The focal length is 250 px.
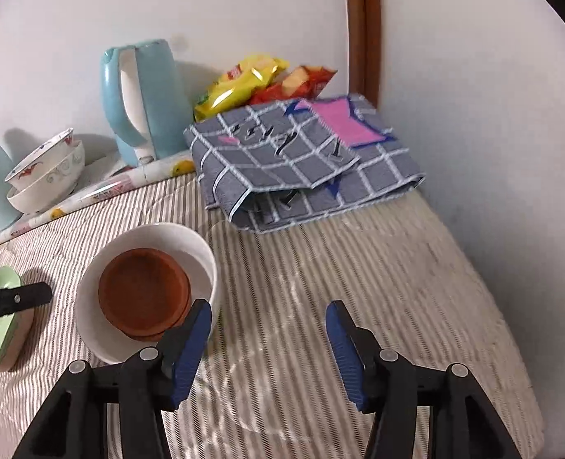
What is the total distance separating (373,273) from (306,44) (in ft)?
1.541

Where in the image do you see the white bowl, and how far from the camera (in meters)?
[198, 244], 0.184 meters

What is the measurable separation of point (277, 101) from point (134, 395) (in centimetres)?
34.7

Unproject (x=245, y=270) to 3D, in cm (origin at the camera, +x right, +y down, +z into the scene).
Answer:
(-3.4, 3.8, 23.2)

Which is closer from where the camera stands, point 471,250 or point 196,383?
point 196,383

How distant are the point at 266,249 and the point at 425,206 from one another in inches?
8.10

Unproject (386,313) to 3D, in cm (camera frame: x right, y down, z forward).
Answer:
(8.9, 7.0, 19.5)

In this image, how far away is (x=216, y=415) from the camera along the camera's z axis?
0.144m

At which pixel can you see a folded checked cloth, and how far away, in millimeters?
[297, 166], 286 millimeters

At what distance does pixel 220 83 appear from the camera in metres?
0.385

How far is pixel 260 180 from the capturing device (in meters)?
0.236

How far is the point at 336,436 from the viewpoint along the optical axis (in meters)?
0.131

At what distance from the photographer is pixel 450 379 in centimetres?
5.7

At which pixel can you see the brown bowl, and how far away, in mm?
(142,287), 167 mm

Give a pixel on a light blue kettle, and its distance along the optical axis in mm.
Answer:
[148,100], 293 mm

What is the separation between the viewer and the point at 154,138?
32.6 centimetres

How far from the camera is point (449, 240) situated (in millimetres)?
247

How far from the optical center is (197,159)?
27.5 cm

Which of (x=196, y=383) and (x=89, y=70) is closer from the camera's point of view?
(x=196, y=383)

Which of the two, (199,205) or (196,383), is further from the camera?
(199,205)

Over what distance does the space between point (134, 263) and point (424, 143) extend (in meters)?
0.474
